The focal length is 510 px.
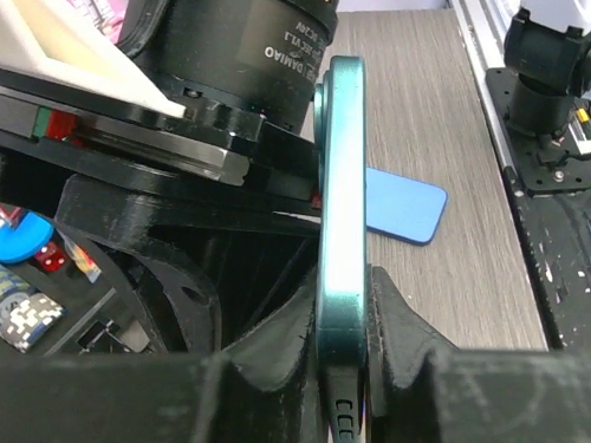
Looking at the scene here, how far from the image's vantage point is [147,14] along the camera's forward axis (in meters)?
0.13

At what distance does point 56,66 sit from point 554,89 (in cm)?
47.7

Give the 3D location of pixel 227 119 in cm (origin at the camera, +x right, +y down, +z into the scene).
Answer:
(-1.4, -2.1, 10.7)

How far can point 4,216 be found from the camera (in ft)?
1.48

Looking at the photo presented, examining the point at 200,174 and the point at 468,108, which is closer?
the point at 200,174

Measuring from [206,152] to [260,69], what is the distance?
0.127 feet

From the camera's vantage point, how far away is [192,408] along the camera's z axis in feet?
0.11

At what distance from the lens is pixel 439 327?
415 mm

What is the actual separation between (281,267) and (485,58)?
56.4cm

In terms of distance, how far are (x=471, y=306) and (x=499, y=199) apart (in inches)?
5.01

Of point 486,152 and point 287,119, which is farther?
point 486,152

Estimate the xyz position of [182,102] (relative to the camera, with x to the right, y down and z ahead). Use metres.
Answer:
(-0.024, -0.026, 0.115)

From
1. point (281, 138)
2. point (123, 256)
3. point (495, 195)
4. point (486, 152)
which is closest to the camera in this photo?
point (281, 138)

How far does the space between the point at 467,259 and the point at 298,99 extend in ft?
1.16

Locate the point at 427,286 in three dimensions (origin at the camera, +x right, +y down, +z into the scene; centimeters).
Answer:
(11.6, 5.7, 44.0)

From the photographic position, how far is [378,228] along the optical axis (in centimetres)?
47.7

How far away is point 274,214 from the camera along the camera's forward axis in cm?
14.5

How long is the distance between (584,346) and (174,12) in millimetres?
399

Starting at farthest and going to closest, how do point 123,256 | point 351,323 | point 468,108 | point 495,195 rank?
point 468,108 > point 495,195 > point 123,256 > point 351,323

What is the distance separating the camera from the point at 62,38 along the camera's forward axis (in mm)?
92

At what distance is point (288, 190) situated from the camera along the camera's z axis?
0.15 meters

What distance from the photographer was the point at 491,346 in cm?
40.0

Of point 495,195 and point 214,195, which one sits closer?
point 214,195
